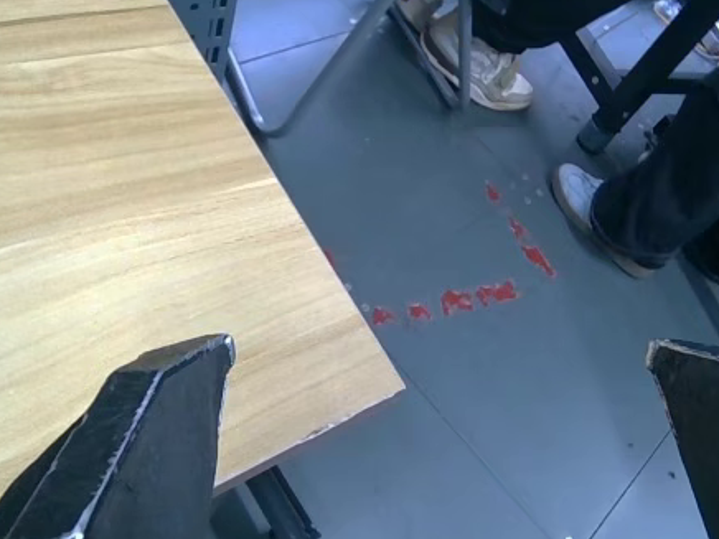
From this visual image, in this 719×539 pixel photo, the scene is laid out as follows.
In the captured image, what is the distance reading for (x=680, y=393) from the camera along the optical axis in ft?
0.313

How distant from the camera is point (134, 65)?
0.310 m

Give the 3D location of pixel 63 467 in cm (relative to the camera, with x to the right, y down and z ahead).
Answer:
(-3.0, 2.0, 6.6)

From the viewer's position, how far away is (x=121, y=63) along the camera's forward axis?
307 millimetres

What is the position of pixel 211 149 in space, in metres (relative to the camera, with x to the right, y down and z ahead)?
(-0.066, -0.054, 0.300)

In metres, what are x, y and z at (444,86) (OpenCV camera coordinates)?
(0.163, -0.346, 1.232)

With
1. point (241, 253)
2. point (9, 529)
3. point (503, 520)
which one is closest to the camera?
point (9, 529)

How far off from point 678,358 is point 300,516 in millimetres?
757

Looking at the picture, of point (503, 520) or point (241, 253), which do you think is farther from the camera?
point (503, 520)

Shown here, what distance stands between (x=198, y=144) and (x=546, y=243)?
3.010 feet

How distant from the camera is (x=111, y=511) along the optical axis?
2.49 inches

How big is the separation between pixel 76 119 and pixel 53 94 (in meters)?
0.016

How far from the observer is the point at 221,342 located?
0.103 m

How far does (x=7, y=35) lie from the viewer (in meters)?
0.294

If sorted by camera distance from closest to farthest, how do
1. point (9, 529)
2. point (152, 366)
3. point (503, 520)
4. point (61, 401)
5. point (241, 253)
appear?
1. point (9, 529)
2. point (152, 366)
3. point (61, 401)
4. point (241, 253)
5. point (503, 520)

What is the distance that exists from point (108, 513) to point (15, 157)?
242 mm

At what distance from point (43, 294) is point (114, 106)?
3.85 inches

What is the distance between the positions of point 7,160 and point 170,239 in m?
0.070

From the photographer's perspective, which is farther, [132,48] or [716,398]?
[132,48]

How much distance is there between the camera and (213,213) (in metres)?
0.282

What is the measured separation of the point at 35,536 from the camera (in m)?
0.059

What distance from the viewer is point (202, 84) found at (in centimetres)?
31.8

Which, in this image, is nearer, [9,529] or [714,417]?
[9,529]
